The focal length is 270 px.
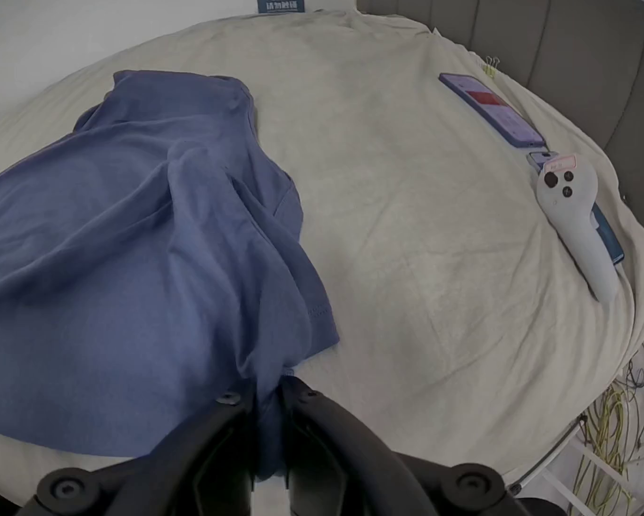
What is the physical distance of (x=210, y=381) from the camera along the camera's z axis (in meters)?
0.110

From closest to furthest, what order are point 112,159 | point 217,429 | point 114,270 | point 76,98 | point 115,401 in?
point 217,429
point 115,401
point 114,270
point 112,159
point 76,98

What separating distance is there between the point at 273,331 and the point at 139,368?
78mm

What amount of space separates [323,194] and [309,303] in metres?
0.079

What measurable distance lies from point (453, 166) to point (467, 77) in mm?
264

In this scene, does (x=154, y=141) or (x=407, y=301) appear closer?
(x=407, y=301)

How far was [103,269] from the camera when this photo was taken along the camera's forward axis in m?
0.135

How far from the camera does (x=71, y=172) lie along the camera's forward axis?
0.173 meters

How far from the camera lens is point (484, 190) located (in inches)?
7.82

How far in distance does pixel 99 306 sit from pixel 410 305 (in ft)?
0.604

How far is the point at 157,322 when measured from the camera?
12.4 centimetres

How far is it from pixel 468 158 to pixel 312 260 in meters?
0.184

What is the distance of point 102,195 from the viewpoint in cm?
16.2

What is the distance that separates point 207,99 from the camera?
21.4 cm

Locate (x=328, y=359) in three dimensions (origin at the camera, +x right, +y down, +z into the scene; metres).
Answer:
(0.004, 0.049, 0.125)

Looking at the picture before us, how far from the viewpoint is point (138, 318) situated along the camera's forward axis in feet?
0.406

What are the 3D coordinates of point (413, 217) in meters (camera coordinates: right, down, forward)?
(0.061, -0.027, 0.174)

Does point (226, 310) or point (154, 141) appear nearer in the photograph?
point (226, 310)

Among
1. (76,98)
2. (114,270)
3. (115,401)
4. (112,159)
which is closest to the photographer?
(115,401)

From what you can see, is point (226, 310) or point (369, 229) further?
point (369, 229)

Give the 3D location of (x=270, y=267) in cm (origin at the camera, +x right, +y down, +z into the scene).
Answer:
(-2.5, 0.4, 12.8)

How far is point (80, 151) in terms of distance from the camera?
185 millimetres

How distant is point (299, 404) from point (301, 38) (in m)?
0.545
